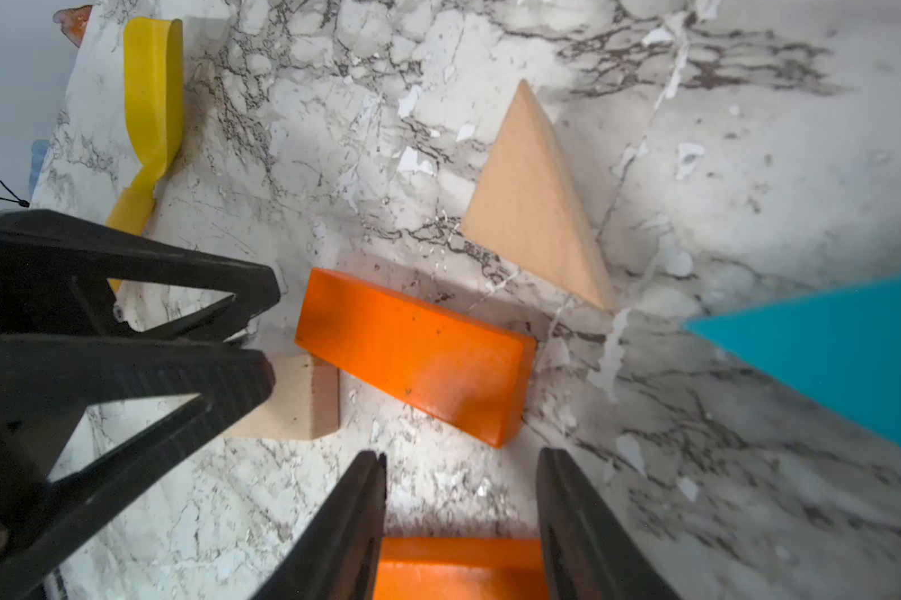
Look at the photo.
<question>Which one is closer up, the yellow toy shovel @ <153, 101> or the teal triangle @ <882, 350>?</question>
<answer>The teal triangle</answer>
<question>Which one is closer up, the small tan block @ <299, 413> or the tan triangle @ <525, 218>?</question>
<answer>The tan triangle</answer>
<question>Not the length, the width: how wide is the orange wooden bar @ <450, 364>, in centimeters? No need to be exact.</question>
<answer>Approx. 3 centimeters</answer>
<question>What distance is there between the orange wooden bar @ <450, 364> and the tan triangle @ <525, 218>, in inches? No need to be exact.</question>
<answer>Approx. 2 inches</answer>
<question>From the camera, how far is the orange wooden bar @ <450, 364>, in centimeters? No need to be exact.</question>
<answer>Approx. 11 centimeters</answer>
